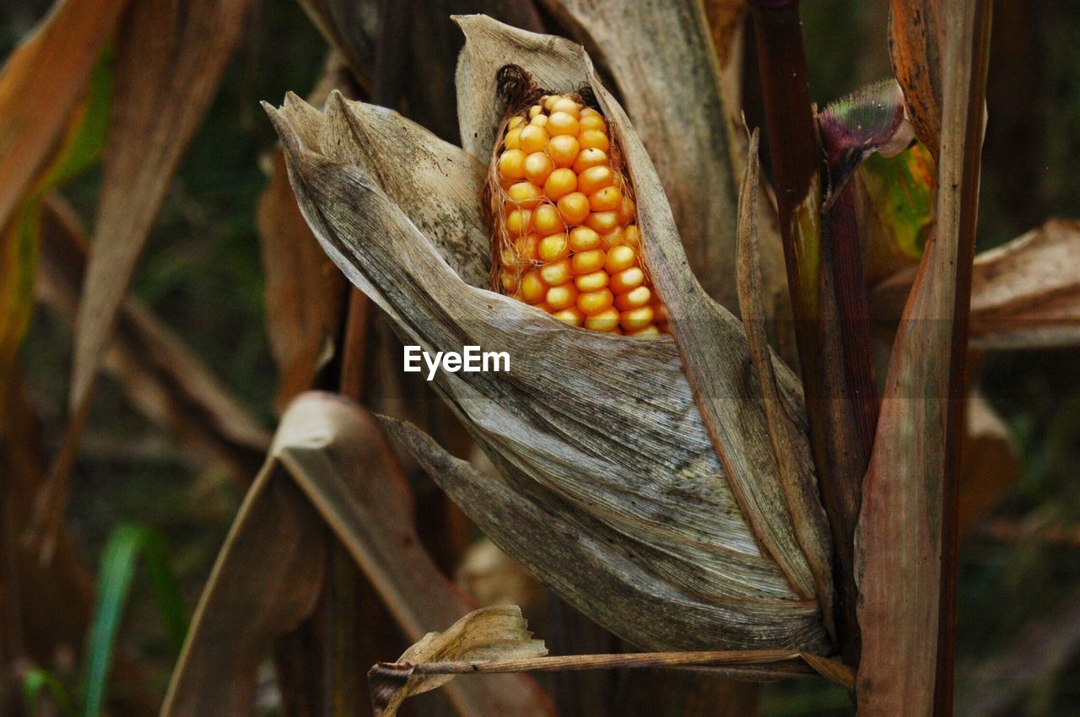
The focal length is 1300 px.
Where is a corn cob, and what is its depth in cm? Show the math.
Position in the image: (569, 222)
Edges: (528, 105), (606, 330)
Size in pixels = sqrt((606 - 528)^2 + (330 - 105)^2) = 238 px
Actual size ≈ 6.6 cm
Distance = focal length * actual size / size in pixels = 1300 * 6.6 / 238 = 36.1 cm
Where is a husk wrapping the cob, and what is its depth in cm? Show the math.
Position in the image: (575, 388)
Edges: (342, 99), (782, 647)
Size in pixels = sqrt((782 - 342)^2 + (647 - 99)^2) = 703 px
Actual size ≈ 19.6 cm
Distance = focal length * actual size / size in pixels = 1300 * 19.6 / 703 = 36.2 cm
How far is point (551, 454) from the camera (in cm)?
36.0
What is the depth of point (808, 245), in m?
0.35
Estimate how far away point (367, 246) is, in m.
0.36
